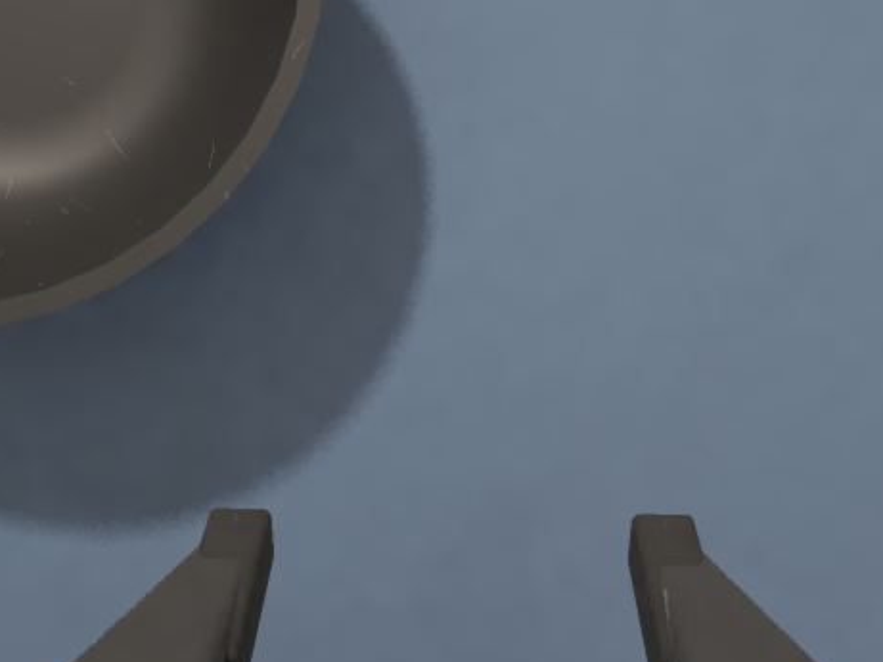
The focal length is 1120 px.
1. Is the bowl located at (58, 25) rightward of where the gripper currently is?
No.
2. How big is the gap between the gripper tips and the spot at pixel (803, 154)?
8.6 centimeters.
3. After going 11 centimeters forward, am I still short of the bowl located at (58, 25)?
No.
